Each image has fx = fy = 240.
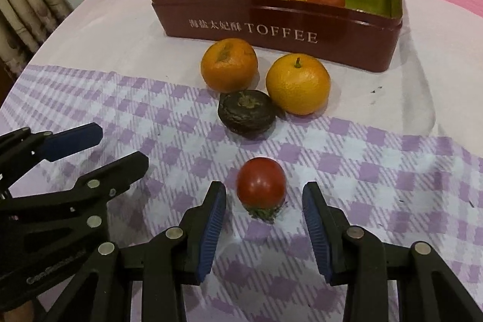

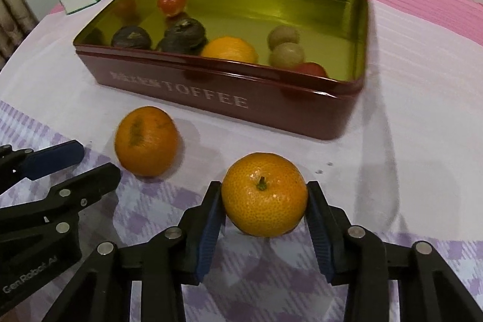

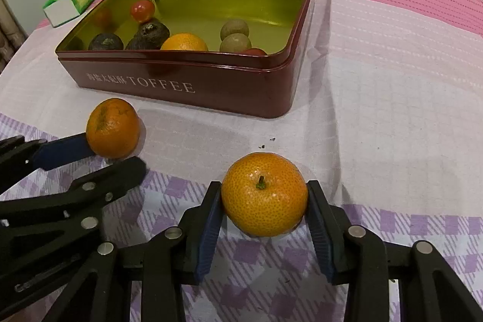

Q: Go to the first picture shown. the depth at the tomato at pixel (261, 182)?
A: The tomato at pixel (261, 182) sits 4.4 inches from the camera.
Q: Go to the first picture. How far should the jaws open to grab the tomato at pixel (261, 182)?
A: Measured across, the tomato at pixel (261, 182) comes to 1.0 inches.
